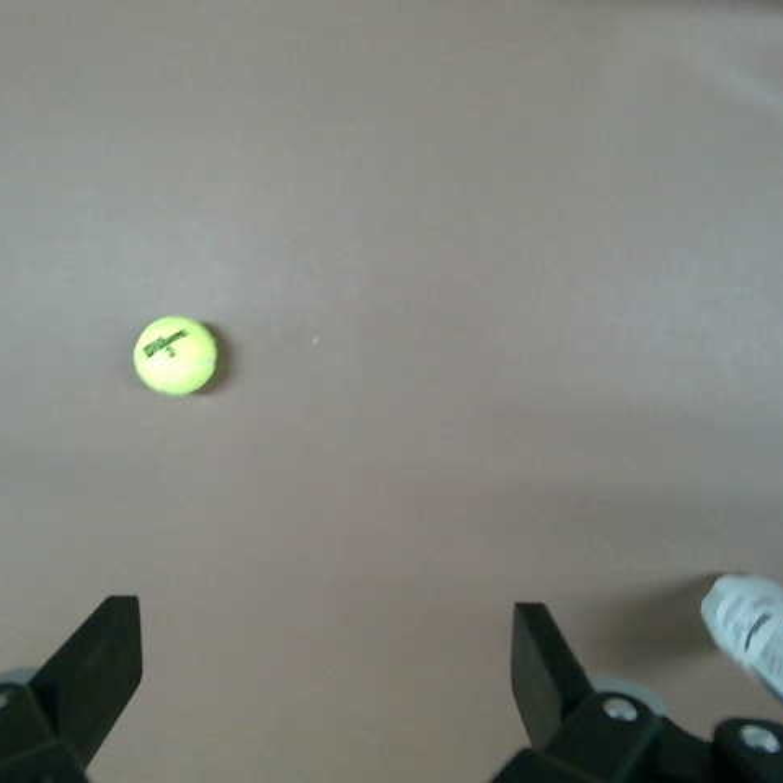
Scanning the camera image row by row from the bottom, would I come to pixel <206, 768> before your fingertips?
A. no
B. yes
B
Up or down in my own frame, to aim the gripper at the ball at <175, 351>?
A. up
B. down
A
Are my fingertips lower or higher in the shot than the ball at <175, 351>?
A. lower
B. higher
A
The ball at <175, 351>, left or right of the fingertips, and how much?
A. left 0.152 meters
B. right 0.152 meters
A
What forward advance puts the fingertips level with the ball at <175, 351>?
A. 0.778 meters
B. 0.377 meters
B
